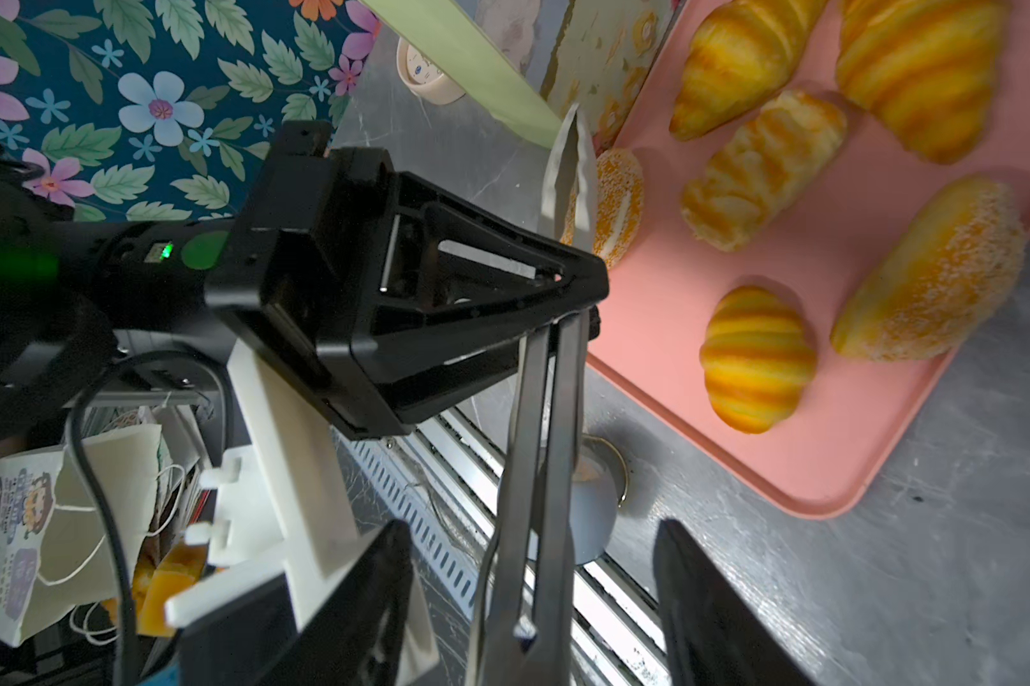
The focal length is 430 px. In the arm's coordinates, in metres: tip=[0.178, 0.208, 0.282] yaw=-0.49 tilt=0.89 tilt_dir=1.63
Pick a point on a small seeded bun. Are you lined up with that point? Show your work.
Small seeded bun: pixel (616, 205)
Going straight down, the gripper lands at: (567, 521)
Error right in the picture ≈ -0.052 m, after correcting for the viewing angle (in raw pixels, the point is right of the landing spot)
Error up in the picture ≈ 0.175 m
Picture right, in the arm's axes = (cos(yaw), sin(yaw)) = (cos(-0.49), sin(-0.49)) = (0.882, -0.471)
Picture up, in the arm's axes = (-sin(yaw), cos(yaw)) = (0.471, 0.882)
Move = error right × picture right + error up × picture up = -0.052 × (0.882, -0.471) + 0.175 × (0.471, 0.882) = (0.037, 0.179) m
Goal = tip + move = (0.178, 0.208) + (0.037, 0.179) = (0.215, 0.387) m
Distance to move = √(0.037² + 0.179²) = 0.183 m
Lined up (within 0.02 m)? 0.183 ≥ 0.02, so no
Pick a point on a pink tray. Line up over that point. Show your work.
Pink tray: pixel (849, 451)
Going straight down, the gripper lands at: (567, 521)
Error right in the picture ≈ 0.073 m
Error up in the picture ≈ 0.003 m
Picture right, in the arm's axes = (cos(yaw), sin(yaw)) = (cos(-0.49), sin(-0.49)) = (0.882, -0.471)
Picture up, in the arm's axes = (-sin(yaw), cos(yaw)) = (0.471, 0.882)
Move = error right × picture right + error up × picture up = 0.073 × (0.882, -0.471) + 0.003 × (0.471, 0.882) = (0.066, -0.032) m
Goal = tip + move = (0.178, 0.208) + (0.066, -0.032) = (0.244, 0.176) m
Distance to move = √(0.066² + (-0.032)²) = 0.073 m
Already lined up (within 0.02 m)? 0.073 ≥ 0.02, so no
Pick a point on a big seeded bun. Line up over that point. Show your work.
Big seeded bun: pixel (935, 272)
Going straight down, the gripper lands at: (567, 521)
Error right in the picture ≈ 0.120 m
Error up in the picture ≈ 0.090 m
Picture right, in the arm's axes = (cos(yaw), sin(yaw)) = (cos(-0.49), sin(-0.49)) = (0.882, -0.471)
Picture up, in the arm's axes = (-sin(yaw), cos(yaw)) = (0.471, 0.882)
Move = error right × picture right + error up × picture up = 0.120 × (0.882, -0.471) + 0.090 × (0.471, 0.882) = (0.148, 0.023) m
Goal = tip + move = (0.178, 0.208) + (0.148, 0.023) = (0.326, 0.231) m
Distance to move = √(0.148² + 0.023²) = 0.150 m
Already lined up (within 0.02 m)? 0.150 ≥ 0.02, so no
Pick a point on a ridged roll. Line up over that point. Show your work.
Ridged roll: pixel (756, 358)
Going straight down, the gripper lands at: (567, 521)
Error right in the picture ≈ 0.032 m
Error up in the picture ≈ 0.057 m
Picture right, in the arm's axes = (cos(yaw), sin(yaw)) = (cos(-0.49), sin(-0.49)) = (0.882, -0.471)
Picture up, in the arm's axes = (-sin(yaw), cos(yaw)) = (0.471, 0.882)
Move = error right × picture right + error up × picture up = 0.032 × (0.882, -0.471) + 0.057 × (0.471, 0.882) = (0.055, 0.035) m
Goal = tip + move = (0.178, 0.208) + (0.055, 0.035) = (0.233, 0.243) m
Distance to move = √(0.055² + 0.035²) = 0.065 m
Already lined up (within 0.02 m)? 0.065 ≥ 0.02, so no
